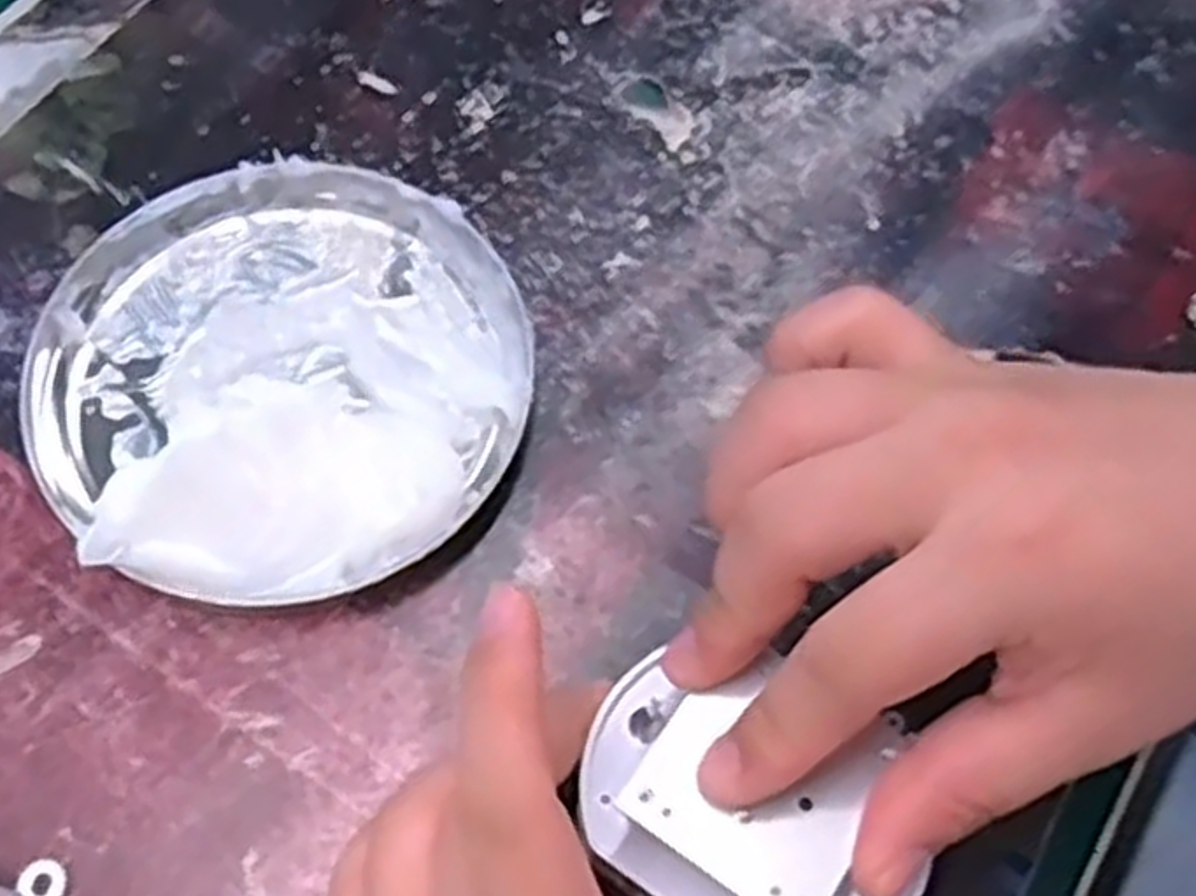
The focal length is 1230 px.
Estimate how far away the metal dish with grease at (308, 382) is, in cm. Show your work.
Edge pixels: (20, 382), (534, 382)
Physical span ~ 13.3 cm
Apparent span = 534 - 20 = 514 px
Depth = focal length * physical span / apparent span = 1230 * 13.3 / 514 = 31.8 cm
